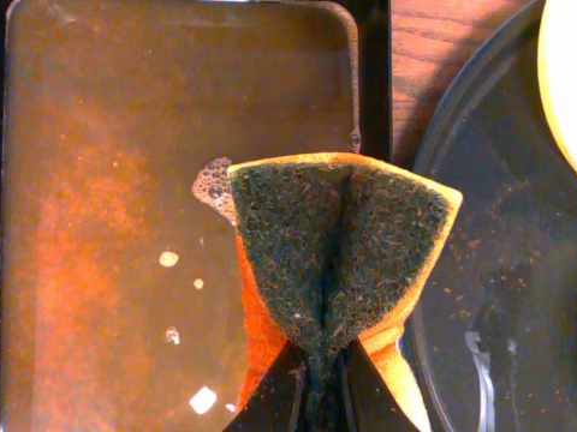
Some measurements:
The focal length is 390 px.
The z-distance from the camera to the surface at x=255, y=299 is 8.9 cm.
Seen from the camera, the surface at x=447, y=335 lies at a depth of 20.1 cm.
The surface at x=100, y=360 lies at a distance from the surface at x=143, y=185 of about 8.8 cm.
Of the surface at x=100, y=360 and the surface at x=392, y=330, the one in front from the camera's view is the surface at x=392, y=330.
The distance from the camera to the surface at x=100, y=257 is 19.9 cm.
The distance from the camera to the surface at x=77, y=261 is 19.9 cm.
